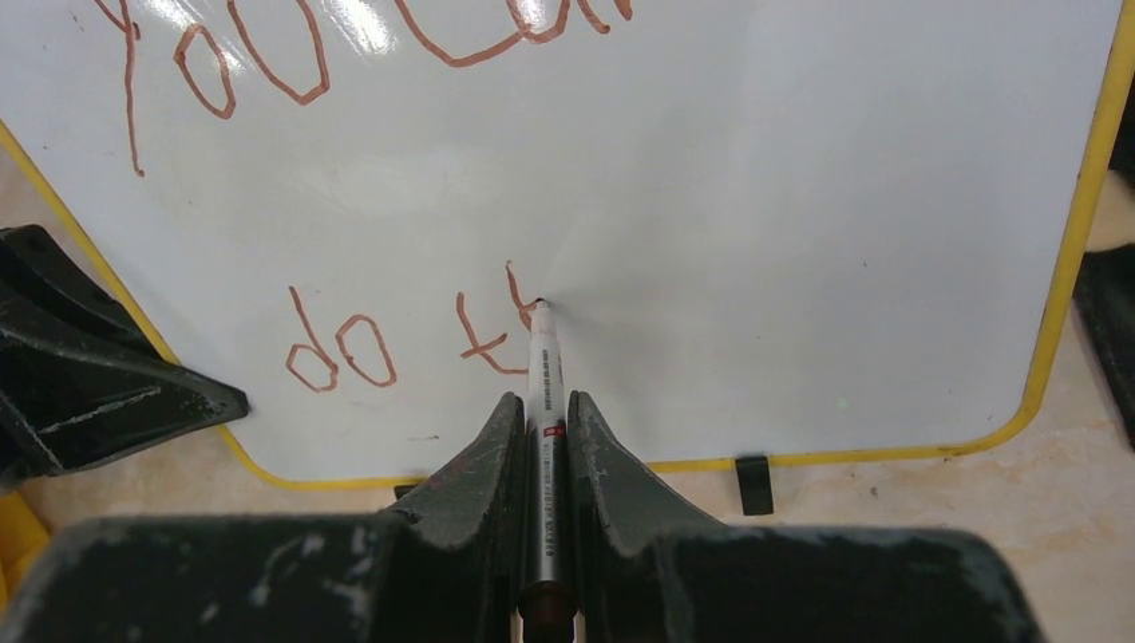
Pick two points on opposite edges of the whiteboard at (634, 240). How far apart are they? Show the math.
True span ≈ 34.4 cm
Edge pixels: (91, 240), (1060, 240)
Apparent span = 1060 − 91 = 969 px
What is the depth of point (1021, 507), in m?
0.240
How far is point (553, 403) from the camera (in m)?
0.132
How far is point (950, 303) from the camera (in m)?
0.192
